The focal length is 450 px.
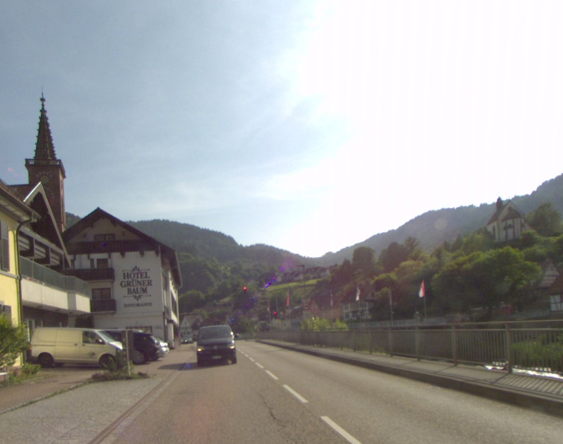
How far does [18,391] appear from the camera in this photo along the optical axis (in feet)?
38.5

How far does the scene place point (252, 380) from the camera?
14777mm

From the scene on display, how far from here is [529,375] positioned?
10.1 metres

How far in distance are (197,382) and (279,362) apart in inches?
364

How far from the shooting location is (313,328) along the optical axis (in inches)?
1319

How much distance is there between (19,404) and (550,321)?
79672mm

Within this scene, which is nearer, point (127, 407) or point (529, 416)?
point (529, 416)

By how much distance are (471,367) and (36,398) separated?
464 inches

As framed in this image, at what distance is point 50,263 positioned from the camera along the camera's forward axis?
2668cm

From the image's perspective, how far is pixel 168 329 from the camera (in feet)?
141

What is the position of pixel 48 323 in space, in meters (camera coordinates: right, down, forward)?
(-14.02, 5.80, 24.66)

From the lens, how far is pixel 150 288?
3995 cm

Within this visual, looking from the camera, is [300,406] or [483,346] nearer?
[300,406]

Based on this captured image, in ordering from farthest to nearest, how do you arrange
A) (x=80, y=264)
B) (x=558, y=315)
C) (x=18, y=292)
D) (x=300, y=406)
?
(x=558, y=315) > (x=80, y=264) > (x=18, y=292) > (x=300, y=406)

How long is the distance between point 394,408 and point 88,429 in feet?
20.0

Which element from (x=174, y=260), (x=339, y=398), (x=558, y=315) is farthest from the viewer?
(x=558, y=315)

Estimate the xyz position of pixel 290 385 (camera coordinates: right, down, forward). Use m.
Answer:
(0.27, 4.92, 13.07)

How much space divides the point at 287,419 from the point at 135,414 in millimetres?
3230

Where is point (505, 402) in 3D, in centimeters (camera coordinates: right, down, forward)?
(414, 336, 843)

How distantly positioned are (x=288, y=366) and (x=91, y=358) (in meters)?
9.27

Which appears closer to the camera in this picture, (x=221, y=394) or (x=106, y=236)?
(x=221, y=394)

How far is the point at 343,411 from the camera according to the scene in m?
8.81

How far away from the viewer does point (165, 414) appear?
336 inches
